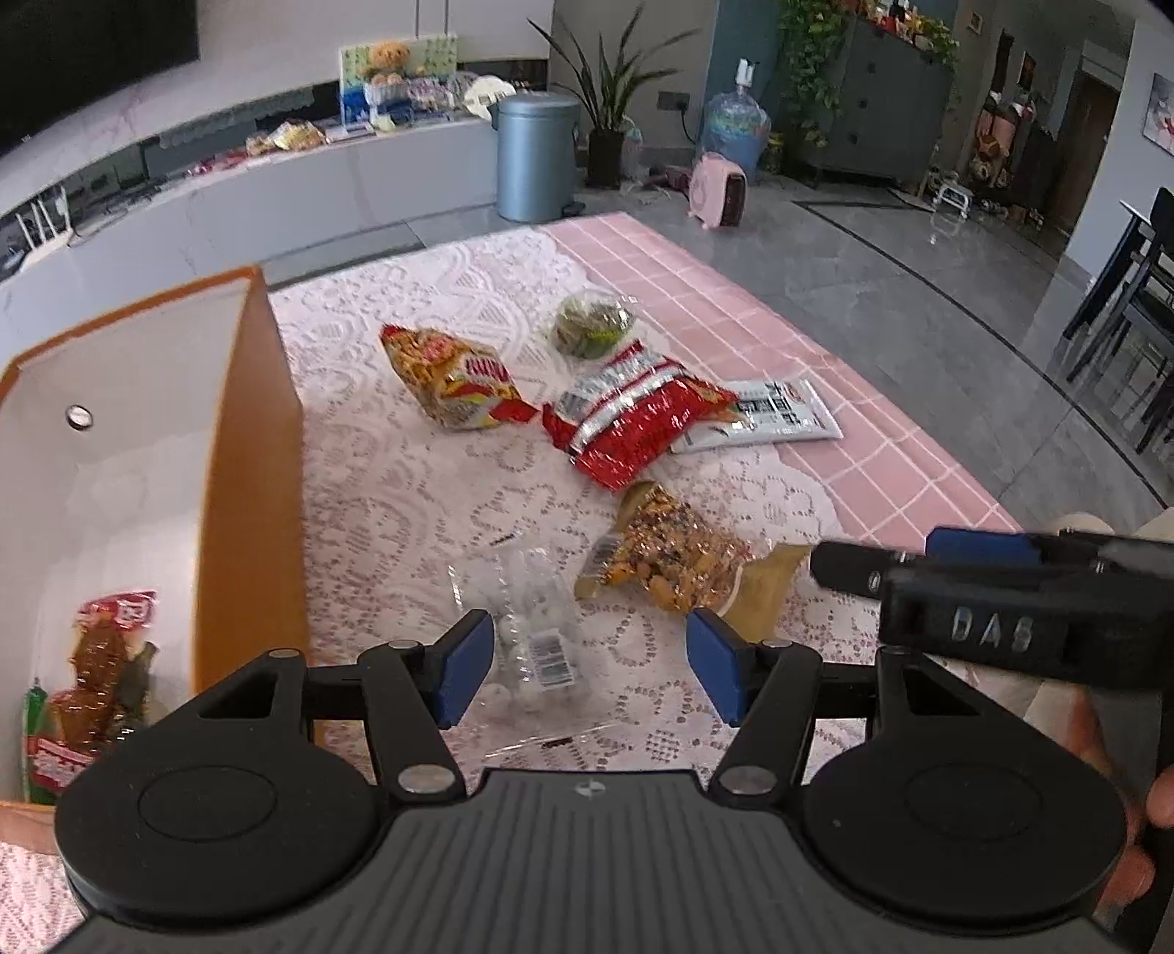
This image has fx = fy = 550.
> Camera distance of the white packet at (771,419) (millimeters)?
I'd say 360 millimeters.
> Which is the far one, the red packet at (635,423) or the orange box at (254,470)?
Probably the red packet.
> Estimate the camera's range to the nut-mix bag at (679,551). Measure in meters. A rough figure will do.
Maybe 0.27 meters.
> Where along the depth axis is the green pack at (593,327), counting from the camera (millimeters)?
Close to 365 millimeters.
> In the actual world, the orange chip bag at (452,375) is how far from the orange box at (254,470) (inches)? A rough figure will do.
Best guess: 5 inches.
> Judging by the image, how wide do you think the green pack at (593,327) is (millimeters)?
Roughly 53 millimeters.
